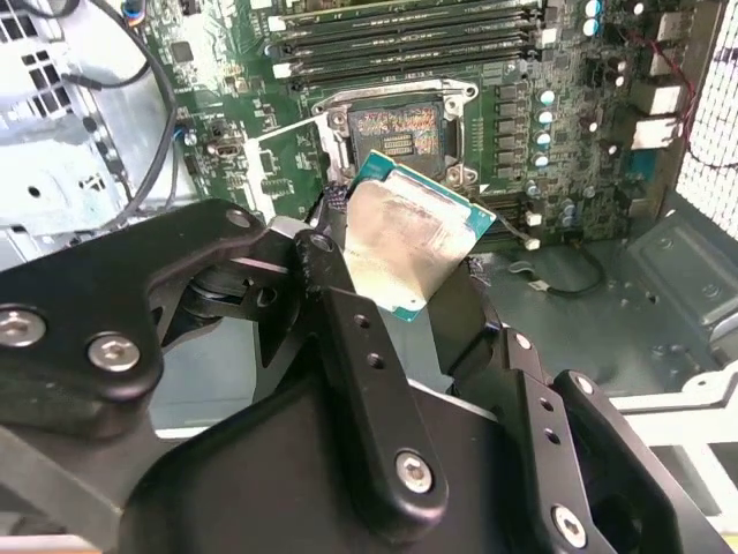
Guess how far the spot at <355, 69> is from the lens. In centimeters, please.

Approx. 27.0 centimeters

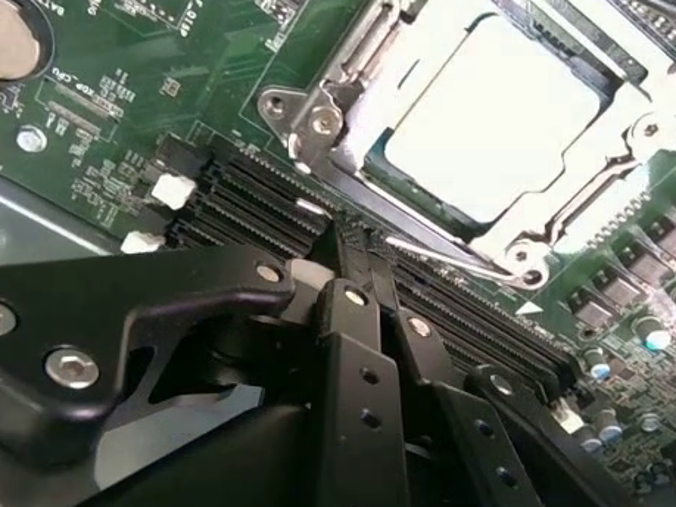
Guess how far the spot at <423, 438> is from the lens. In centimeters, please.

Approx. 9.7 centimeters

